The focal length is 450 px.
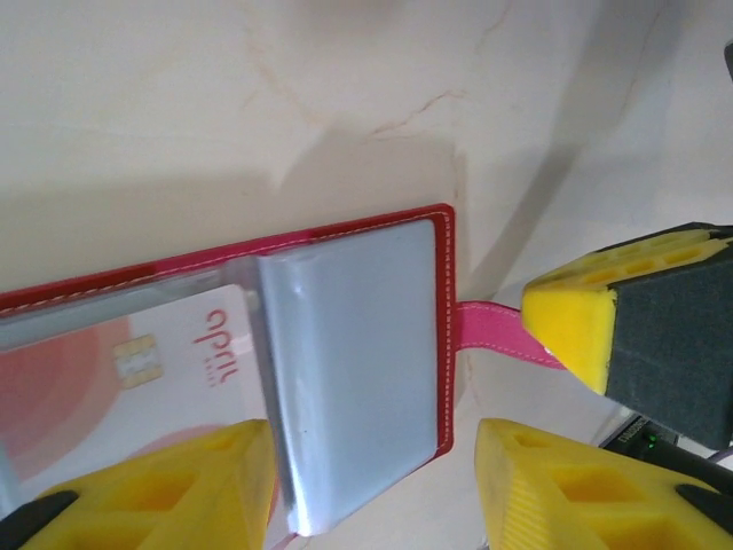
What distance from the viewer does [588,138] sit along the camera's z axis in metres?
0.214

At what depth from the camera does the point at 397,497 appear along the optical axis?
0.185m

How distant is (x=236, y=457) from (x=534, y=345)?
5.15 inches

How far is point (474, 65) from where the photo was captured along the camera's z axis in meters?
0.156

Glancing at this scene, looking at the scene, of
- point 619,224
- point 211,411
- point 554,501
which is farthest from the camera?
point 619,224

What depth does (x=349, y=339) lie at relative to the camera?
0.450 feet

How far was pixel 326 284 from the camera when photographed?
128 mm

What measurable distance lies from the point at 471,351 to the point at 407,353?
0.050 m

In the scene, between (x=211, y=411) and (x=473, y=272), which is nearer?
(x=211, y=411)

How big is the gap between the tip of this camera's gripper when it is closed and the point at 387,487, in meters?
0.086

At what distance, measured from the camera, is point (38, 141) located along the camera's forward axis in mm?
87

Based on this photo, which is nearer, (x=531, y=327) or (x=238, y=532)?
(x=238, y=532)

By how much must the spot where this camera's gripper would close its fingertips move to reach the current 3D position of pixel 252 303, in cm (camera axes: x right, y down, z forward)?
(-3.1, -2.8, 2.2)

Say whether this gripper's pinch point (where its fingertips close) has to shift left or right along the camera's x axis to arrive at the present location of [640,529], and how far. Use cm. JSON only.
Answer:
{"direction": "right", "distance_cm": 3.4}

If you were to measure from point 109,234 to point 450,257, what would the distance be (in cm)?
11.2

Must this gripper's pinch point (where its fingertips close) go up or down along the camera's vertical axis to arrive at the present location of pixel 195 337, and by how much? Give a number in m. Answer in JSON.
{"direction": "up", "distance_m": 0.020}

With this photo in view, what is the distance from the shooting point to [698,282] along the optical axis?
12.0 centimetres

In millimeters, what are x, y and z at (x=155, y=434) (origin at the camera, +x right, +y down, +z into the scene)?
(-50, 38, 105)

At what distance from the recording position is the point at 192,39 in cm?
10.0

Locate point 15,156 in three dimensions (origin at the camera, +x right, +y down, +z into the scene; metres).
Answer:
(-0.068, -0.023, 0.086)

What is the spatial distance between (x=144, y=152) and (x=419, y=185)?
0.282 ft

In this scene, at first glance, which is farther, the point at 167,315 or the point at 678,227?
the point at 678,227

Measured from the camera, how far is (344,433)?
0.144m

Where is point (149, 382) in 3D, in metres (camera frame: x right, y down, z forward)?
(-0.050, 0.025, 0.102)

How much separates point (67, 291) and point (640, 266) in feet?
0.522

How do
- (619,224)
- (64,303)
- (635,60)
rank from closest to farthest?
(64,303)
(635,60)
(619,224)

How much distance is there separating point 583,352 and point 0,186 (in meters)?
0.154
